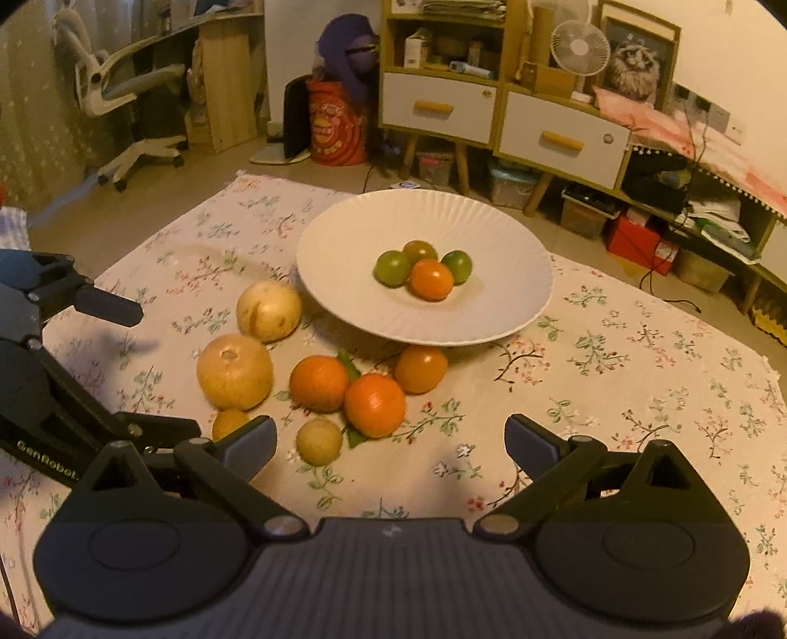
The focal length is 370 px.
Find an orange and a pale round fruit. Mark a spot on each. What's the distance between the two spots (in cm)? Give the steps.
Orange: at (375, 404), depth ≈ 20.5 cm
Pale round fruit: at (233, 367), depth ≈ 20.6 cm
Difference in the image plane ≈ 8.8 cm
Depth difference = 20.6 - 20.5 = 0.1 cm
Total distance = √(difference in the image plane² + depth difference²) = √(8.8² + 0.1²) = 8.8 cm
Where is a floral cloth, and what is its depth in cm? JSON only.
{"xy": [613, 364], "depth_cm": 25.6}
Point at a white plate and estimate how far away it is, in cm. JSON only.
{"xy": [506, 291], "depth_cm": 28.5}
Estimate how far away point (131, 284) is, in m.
0.30
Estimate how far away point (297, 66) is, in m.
1.29
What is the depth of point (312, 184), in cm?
118.3
